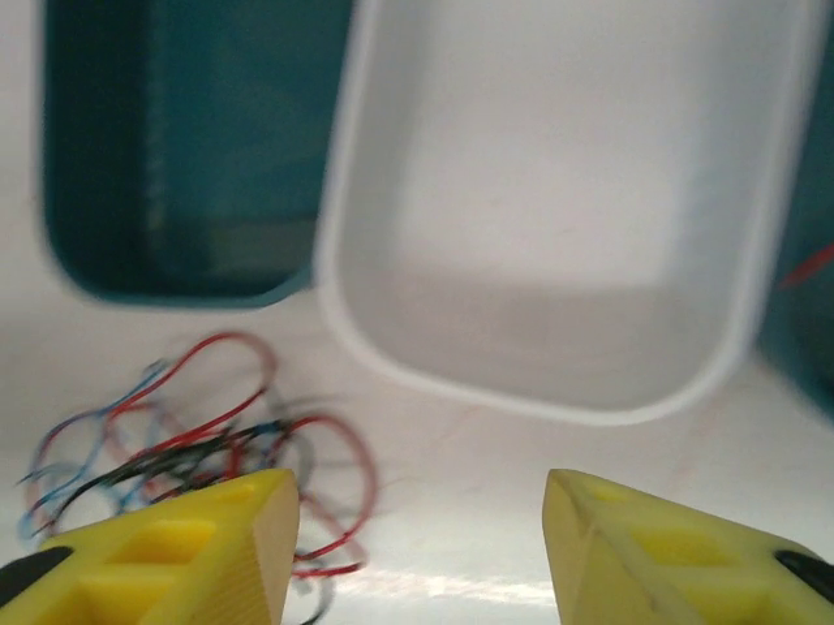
**Should someone behind the camera, looking the same way, grab the dark teal plastic tub at (189, 110) with their right or left hand to avoid reaching across their body?**
left

**Suppose two copies of the dark teal plastic tub at (189, 110) slid sideways at the same speed in opposite directions. Which way, left or right, is the one that exits the photo first going?**
left

